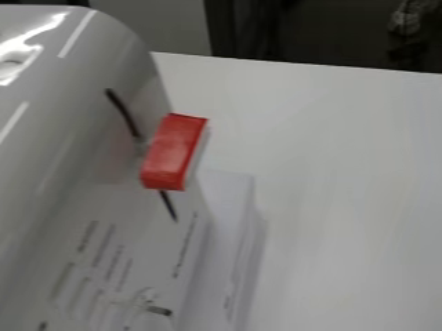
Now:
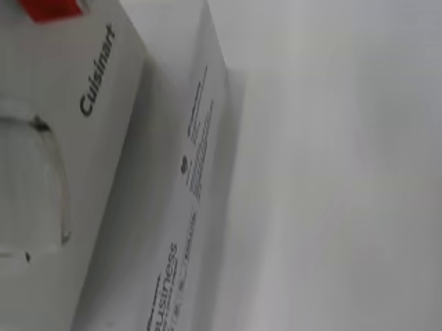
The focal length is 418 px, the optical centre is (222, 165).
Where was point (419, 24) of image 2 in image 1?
[410, 210]
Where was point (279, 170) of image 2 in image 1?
[294, 316]
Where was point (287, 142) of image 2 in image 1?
[302, 293]
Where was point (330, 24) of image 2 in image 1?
[343, 195]
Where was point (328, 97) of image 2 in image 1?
[336, 259]
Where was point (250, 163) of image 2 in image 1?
[272, 305]
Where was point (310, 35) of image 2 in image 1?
[326, 201]
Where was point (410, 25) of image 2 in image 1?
[404, 210]
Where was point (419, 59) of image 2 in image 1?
[407, 241]
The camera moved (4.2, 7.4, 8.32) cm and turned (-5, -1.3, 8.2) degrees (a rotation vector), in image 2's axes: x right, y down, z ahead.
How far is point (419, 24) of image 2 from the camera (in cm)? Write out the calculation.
Match in image 1: (410, 210)
Lens distortion: small
With the camera's turn undone = (410, 210) rotated by (5, 1.3, -8.2) degrees = (423, 146)
Disparity in y = 146 - 24 = 122 px
Pixels from centre = 146 - 165 = -19 px
Depth = (focal length * move down - pixels from centre * move ahead) / disparity = (418 * 7.4 - (-19) * 8.32) / 122 = (3093.2 - (-158.08)) / 122 = 3251.28 / 122 = 26.6 cm
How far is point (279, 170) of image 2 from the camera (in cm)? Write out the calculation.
Match in image 1: (294, 316)
Lens distortion: small
With the camera's turn undone = (294, 316) rotated by (5, 1.3, -8.2) degrees = (320, 265)
Disparity in y = 265 - 170 = 95 px
Pixels from centre = 265 - 165 = 100 px
Depth = (focal length * move down - pixels from centre * move ahead) / disparity = (418 * 7.4 - 100 * 8.32) / 95 = (3093.2 - 832) / 95 = 2261.2 / 95 = 23.8 cm
